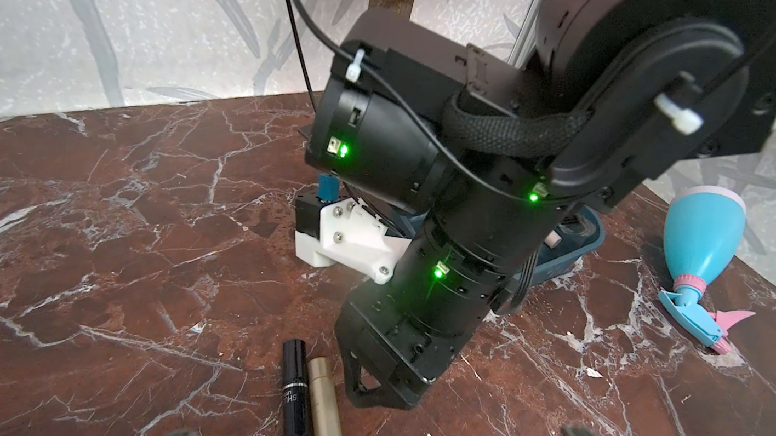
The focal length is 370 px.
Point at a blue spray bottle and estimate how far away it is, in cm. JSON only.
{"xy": [706, 211], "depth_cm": 48.9}
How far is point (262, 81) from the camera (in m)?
0.62
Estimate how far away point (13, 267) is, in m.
0.33
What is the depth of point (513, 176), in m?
0.16
